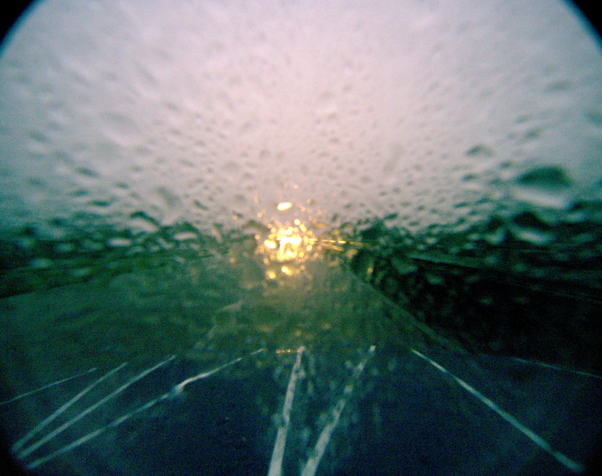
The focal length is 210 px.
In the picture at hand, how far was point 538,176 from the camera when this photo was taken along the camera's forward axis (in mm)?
20054

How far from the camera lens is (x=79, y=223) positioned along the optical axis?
3915 centimetres

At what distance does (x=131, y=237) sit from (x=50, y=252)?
1687 centimetres

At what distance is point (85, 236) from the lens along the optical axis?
127 feet

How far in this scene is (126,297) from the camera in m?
6.69

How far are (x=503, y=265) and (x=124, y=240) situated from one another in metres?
62.6

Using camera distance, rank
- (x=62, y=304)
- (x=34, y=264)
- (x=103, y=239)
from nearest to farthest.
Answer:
1. (x=62, y=304)
2. (x=34, y=264)
3. (x=103, y=239)

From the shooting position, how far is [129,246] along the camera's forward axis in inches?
1981

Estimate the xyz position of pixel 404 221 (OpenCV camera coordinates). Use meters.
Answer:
(19.91, -3.71, 41.06)

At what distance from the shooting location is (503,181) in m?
20.6

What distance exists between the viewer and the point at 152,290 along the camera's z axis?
7587 mm

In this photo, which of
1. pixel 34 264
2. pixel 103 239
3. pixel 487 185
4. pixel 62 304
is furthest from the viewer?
pixel 103 239

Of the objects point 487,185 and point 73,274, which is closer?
point 73,274

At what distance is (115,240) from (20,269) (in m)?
23.0

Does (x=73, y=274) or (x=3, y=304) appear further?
(x=73, y=274)

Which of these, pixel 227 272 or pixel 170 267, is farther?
pixel 170 267

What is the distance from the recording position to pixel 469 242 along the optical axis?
2569cm

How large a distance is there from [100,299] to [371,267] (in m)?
10.8

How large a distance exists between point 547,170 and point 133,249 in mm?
70163

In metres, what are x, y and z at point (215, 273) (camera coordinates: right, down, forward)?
(-4.59, 1.76, 11.18)

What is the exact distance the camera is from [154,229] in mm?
70914

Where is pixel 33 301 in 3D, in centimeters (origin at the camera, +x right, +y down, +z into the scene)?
(-853, 195, 671)

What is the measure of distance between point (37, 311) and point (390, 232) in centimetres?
4420
